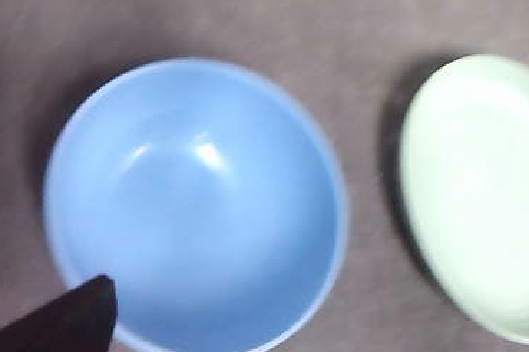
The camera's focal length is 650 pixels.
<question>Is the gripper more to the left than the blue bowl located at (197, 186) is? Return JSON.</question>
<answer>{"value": false}</answer>
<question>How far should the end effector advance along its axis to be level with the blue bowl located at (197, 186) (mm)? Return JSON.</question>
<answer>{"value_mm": 207}</answer>
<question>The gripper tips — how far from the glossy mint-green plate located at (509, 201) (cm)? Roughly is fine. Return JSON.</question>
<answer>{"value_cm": 36}</answer>
